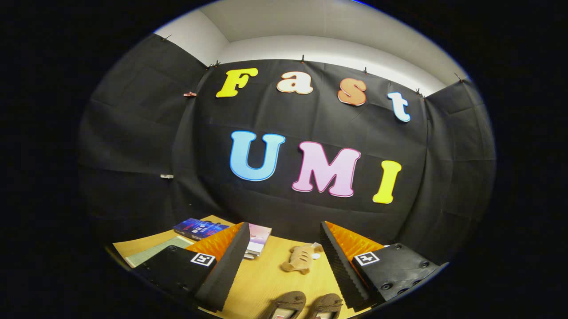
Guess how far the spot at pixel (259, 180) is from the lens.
84.9cm.
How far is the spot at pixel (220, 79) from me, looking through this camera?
100.1cm.
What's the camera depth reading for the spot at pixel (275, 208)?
81.9cm.
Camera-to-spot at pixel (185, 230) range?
48.7cm.
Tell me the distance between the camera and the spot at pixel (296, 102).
87.0cm.
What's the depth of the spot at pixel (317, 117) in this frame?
84.2cm.
